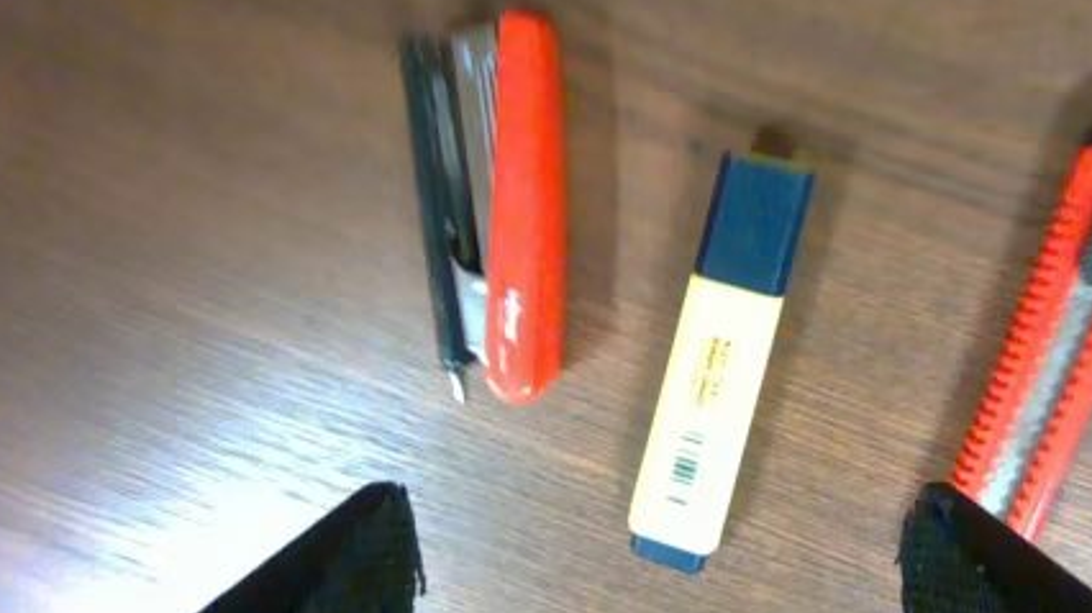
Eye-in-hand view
In terms of the image's left and right, which way does the red utility knife seen at (483, 73) go to reach the yellow highlighter seen at (762, 185)?
Answer: right
As the frame is displayed, does the red utility knife seen at (483, 73) sit down or up from the yellow highlighter seen at (762, 185)?
Answer: up
Is the red utility knife seen at (483, 73) thinner than 20 millimetres across? Return a boolean.
Answer: False
